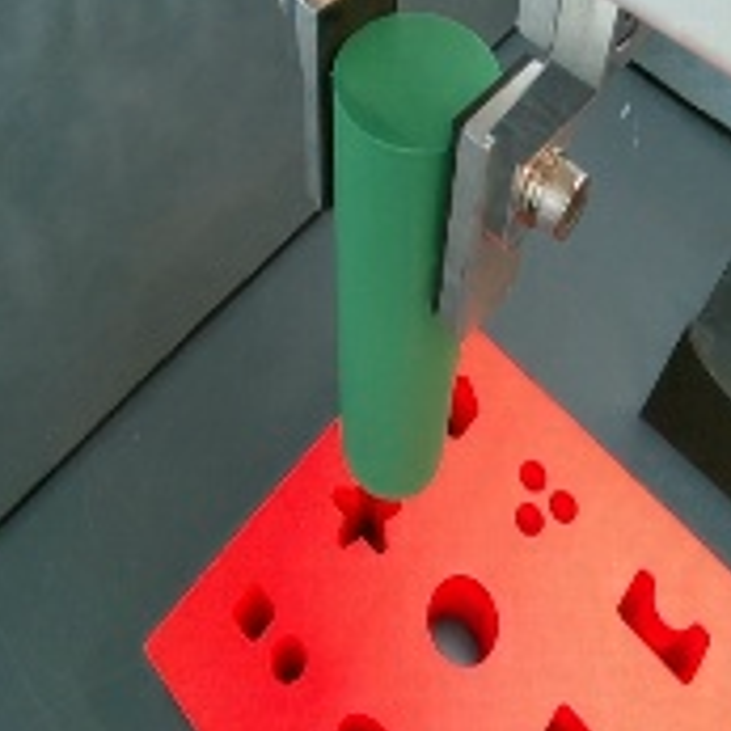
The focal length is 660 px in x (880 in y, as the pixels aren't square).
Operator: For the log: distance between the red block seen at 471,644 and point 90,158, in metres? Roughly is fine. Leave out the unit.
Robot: 0.32
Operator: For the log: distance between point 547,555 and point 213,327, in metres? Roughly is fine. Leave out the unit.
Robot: 0.26
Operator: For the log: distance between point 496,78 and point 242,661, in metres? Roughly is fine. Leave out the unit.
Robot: 0.26
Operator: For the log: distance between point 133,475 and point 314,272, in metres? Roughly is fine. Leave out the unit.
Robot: 0.17
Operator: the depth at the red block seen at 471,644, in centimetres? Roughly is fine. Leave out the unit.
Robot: 36
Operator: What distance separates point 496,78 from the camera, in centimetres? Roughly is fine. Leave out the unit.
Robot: 13
